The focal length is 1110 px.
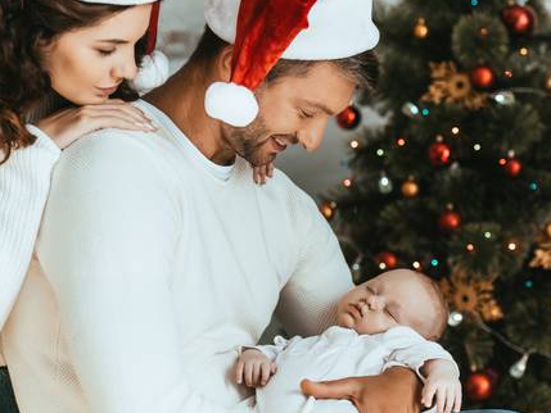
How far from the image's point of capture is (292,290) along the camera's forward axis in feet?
6.91

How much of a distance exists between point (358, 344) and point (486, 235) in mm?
537

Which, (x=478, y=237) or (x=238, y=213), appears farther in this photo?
(x=478, y=237)

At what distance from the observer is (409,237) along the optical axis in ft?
7.88

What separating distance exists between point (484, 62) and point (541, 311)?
0.55 metres

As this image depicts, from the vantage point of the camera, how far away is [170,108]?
1.87 meters

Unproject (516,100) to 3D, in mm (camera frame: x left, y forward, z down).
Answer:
(-511, 2349, -224)

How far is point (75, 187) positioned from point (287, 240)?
541mm

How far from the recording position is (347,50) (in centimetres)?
180

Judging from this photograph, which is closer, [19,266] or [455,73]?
[19,266]

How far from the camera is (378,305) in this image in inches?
77.1

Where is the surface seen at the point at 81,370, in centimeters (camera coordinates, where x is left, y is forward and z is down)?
(28, 157, 23)

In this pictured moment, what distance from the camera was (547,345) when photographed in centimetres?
236

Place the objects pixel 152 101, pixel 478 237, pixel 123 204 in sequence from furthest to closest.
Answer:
pixel 478 237 → pixel 152 101 → pixel 123 204

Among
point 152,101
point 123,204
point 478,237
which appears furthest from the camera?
point 478,237

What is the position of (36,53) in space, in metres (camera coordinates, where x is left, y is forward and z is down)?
(0.37, 1.72, -0.24)

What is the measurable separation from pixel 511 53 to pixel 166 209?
40.6 inches

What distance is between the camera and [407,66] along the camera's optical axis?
242 centimetres

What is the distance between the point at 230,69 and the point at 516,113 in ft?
2.60

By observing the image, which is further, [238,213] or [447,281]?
[447,281]

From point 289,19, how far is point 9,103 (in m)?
0.46

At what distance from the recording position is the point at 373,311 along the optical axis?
1.97 meters

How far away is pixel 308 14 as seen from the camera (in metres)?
1.75
